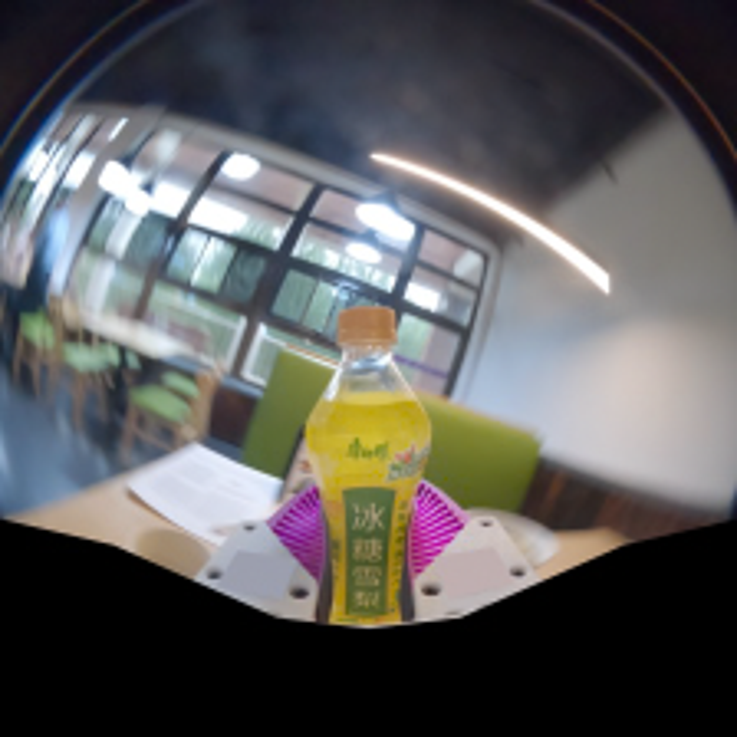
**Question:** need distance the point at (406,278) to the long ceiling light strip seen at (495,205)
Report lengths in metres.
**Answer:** approx. 2.02 m

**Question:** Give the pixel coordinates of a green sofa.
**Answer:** (495,455)

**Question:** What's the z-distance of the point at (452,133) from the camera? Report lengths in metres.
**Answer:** approx. 1.73 m

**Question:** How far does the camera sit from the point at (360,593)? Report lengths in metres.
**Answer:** approx. 0.10 m

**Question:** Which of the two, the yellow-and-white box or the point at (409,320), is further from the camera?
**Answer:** I don't see the yellow-and-white box anywhere in the frame.

